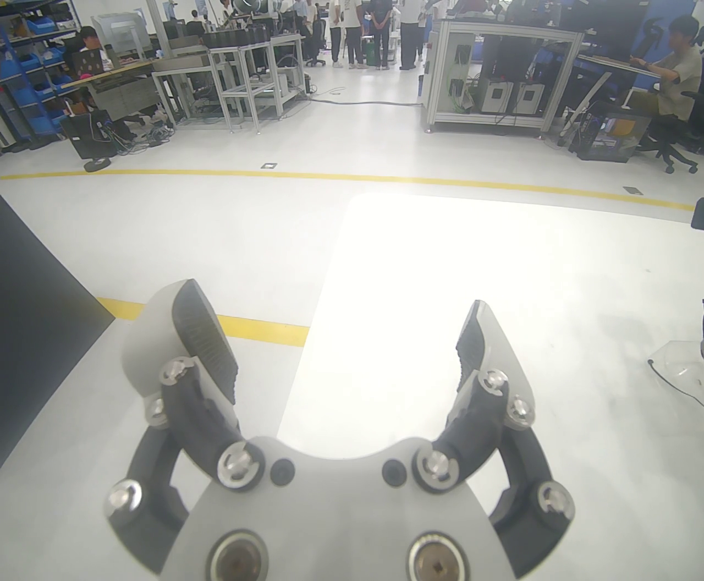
the workshop located at (247, 82) z-depth - 2.66 m
the point at (97, 288) z-depth - 1.39 m
the point at (605, 100) z-depth - 2.16 m
the point at (390, 51) z-depth - 5.06 m
